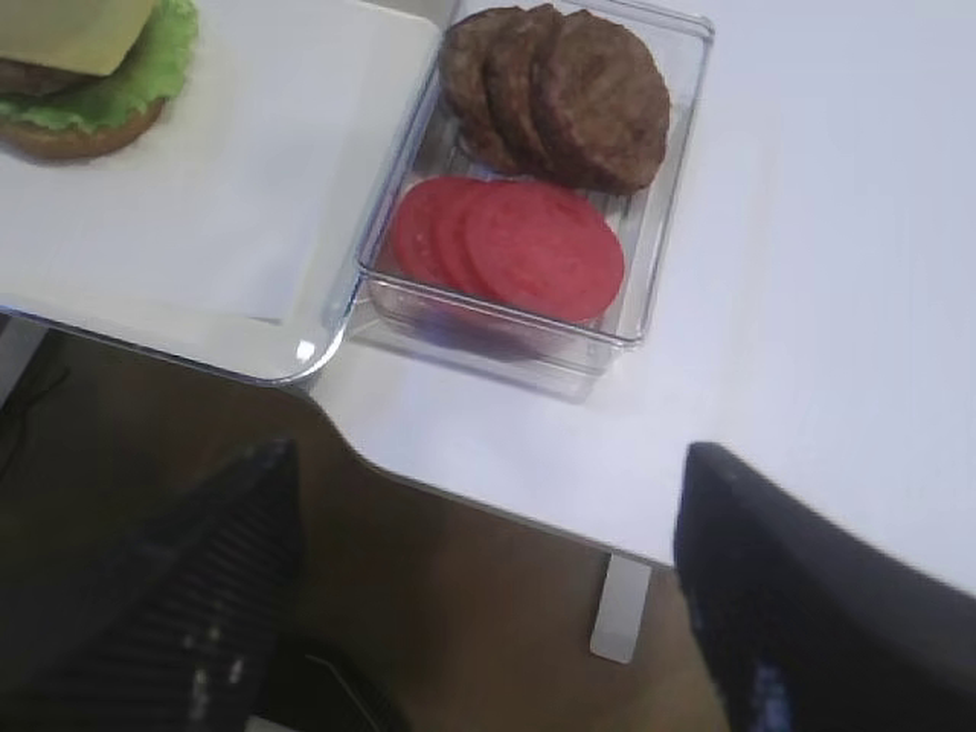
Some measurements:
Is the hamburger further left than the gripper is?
Yes.

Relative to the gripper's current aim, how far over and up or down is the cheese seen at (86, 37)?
Centering the claw on the cheese seen at (86, 37) means moving it 0.192 metres left and 0.072 metres up.

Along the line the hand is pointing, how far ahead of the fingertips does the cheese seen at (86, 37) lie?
Projected onto the approach axis, the distance from the fingertips to the cheese seen at (86, 37) comes to 0.284 metres.

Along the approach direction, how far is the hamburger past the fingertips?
Moving straight along its axis, the tool tip reaches the level of the hamburger after 0.291 metres.

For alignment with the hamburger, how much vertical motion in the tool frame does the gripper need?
In the tool frame, the up-or-down offset from the tool line to the hamburger is 0.050 metres up.

